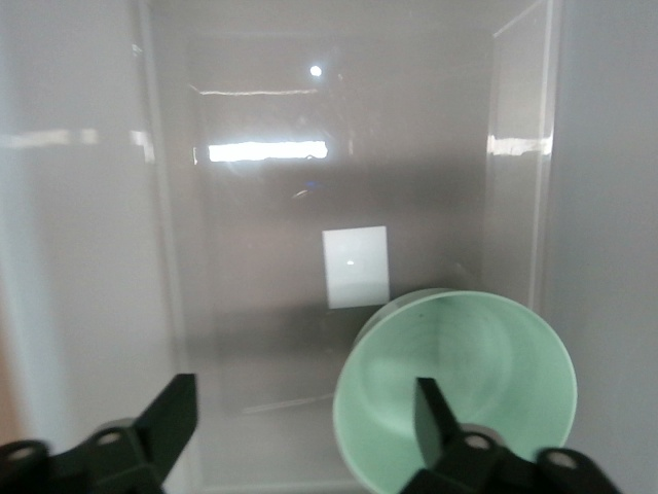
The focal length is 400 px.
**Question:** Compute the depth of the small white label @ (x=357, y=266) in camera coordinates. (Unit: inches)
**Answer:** 9.1 inches

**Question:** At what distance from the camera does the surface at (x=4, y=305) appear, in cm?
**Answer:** 22.6 centimeters

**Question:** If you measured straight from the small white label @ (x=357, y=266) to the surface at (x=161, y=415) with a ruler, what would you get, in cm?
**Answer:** 13.5 centimeters

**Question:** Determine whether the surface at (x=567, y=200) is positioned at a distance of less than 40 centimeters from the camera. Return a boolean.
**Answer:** true

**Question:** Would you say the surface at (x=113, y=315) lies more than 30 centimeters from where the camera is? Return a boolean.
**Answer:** false

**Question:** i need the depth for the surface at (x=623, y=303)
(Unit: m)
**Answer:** 0.238 meters

